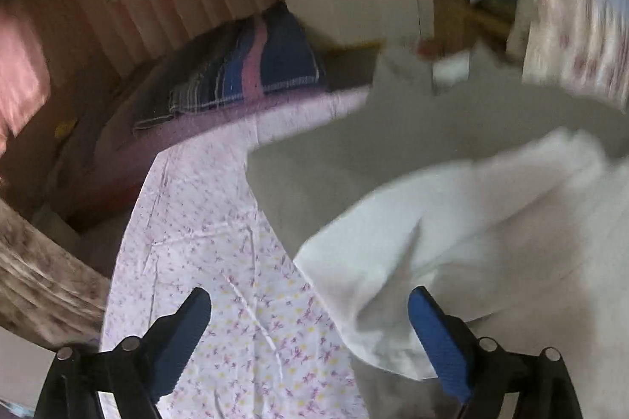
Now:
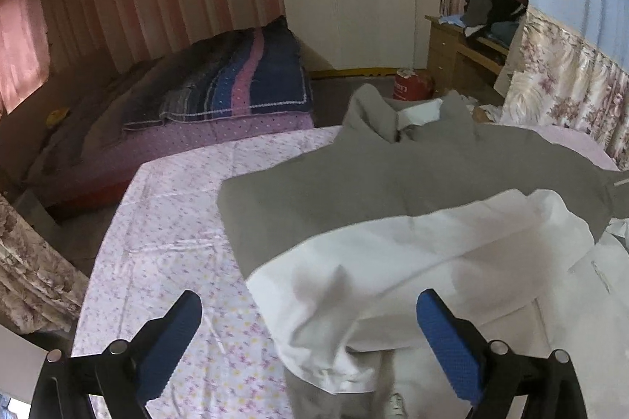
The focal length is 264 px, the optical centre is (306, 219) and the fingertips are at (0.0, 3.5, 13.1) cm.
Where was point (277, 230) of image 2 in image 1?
[321, 196]
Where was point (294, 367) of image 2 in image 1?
[366, 354]
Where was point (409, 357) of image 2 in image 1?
[491, 328]
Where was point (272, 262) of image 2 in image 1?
[324, 231]
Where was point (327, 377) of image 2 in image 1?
[408, 360]
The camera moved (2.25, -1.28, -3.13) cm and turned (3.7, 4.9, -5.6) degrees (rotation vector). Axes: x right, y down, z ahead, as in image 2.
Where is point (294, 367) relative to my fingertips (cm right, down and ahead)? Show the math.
Same point in image 1: (366, 354)
Lens distortion: too large to triangulate
Depth by eye ≈ 16.2 cm
Right of the camera ≈ -0.8 cm
Down from the camera ≈ 10.2 cm
From the fingertips = (right, down, depth) - fingertips = (-0.8, 10.2, 16.2) - (0.0, 3.5, 13.1) = (-0.8, 6.7, 3.1) cm
Between the fingers? no
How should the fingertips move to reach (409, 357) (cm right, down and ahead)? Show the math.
Same point in image 1: (491, 328)
Lens distortion: too large to triangulate
Depth by eye ≈ 15.5 cm
Right of the camera ≈ 7.1 cm
Down from the camera ≈ 9.6 cm
From the fingertips = (right, down, depth) - fingertips = (7.1, 9.6, 15.5) - (0.0, 3.5, 13.1) = (7.1, 6.1, 2.4) cm
Between the fingers? no
